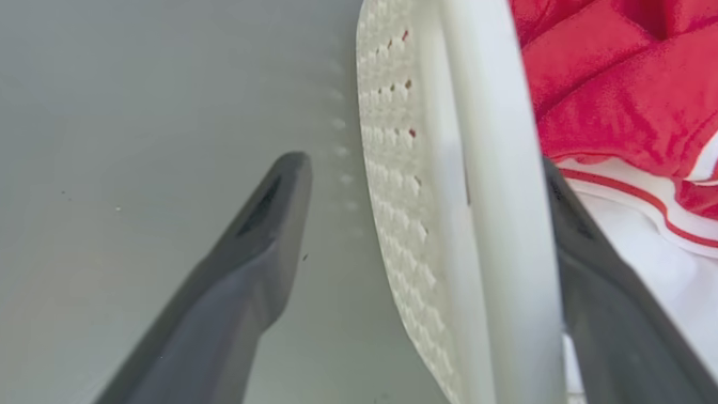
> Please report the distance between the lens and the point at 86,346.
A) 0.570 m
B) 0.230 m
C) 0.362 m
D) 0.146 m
B
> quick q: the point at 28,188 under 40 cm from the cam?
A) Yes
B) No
A
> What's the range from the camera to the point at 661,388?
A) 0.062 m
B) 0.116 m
A
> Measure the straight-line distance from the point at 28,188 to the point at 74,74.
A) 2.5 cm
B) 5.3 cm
B
